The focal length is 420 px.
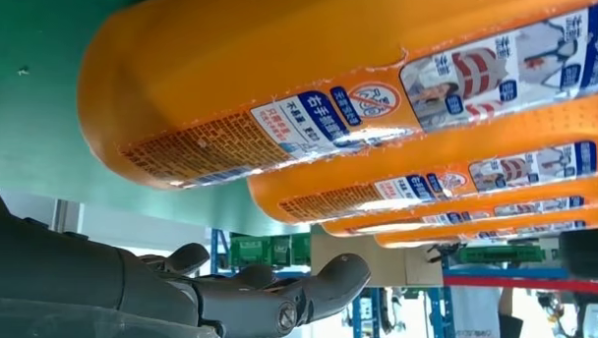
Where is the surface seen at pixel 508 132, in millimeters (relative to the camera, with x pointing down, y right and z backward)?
(-16, 92, -198)

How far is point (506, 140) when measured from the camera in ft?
0.661

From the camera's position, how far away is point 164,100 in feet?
0.475

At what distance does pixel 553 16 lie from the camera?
114mm

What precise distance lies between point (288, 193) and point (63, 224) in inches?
46.81

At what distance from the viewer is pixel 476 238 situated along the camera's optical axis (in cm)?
41.4

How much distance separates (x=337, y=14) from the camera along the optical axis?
0.399 ft

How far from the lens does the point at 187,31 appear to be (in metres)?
0.140

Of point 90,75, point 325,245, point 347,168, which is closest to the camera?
point 90,75

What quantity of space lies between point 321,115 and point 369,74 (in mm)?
22

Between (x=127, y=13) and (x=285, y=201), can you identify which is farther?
(x=285, y=201)

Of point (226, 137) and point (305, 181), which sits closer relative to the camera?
point (226, 137)

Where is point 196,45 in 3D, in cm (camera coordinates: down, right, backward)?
(-4.1, -3.4, -13.8)

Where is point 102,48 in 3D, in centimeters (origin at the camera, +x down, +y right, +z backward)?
(-4.7, -7.6, -15.8)

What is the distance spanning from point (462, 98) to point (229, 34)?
2.95 inches

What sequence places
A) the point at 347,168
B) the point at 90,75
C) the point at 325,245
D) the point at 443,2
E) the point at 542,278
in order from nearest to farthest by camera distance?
1. the point at 443,2
2. the point at 90,75
3. the point at 347,168
4. the point at 325,245
5. the point at 542,278

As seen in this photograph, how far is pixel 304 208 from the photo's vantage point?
0.263m

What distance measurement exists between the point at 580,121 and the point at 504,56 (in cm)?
9.4

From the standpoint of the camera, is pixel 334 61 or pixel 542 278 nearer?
pixel 334 61

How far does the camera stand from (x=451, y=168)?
218 mm

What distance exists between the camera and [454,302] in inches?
111.66

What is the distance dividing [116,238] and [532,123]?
1.291m

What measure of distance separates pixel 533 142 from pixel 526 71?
0.086 meters
